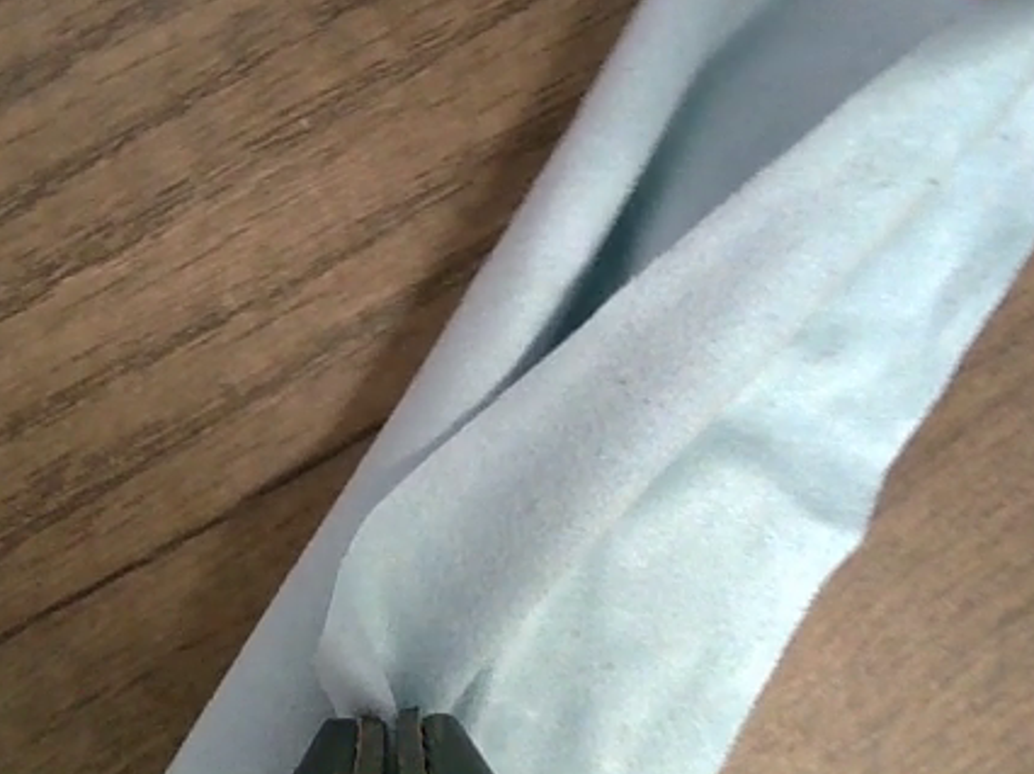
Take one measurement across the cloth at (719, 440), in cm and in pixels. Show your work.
Actual size ≈ 5.9 cm
Edges: (471, 288), (862, 528)
Size in the image = √((862 − 471)² + (528 − 288)²) = 459 px
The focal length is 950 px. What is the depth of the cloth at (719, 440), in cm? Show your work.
Distance = focal length × actual size / size in the image = 950 × 5.9 / 459 = 12.2 cm
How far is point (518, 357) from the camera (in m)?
0.112
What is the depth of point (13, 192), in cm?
10.8
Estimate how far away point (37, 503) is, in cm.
10.7
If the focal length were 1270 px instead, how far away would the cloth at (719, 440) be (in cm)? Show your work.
Distance = focal length × actual size / size in the image = 1270 × 5.9 / 459 = 16.3 cm
